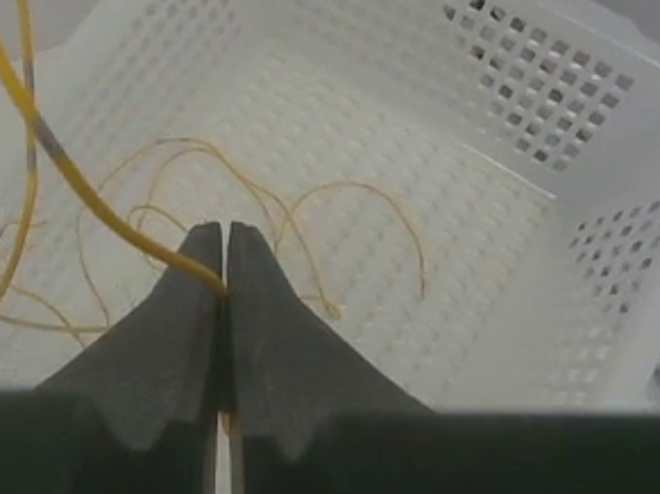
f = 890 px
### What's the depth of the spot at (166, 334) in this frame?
9.7 cm

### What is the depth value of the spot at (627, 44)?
39.5 cm

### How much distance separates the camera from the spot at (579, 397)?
36.4 cm

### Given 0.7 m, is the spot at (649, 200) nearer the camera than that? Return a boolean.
true

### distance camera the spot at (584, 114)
43.3 cm

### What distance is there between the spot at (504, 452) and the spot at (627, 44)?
39.2 cm

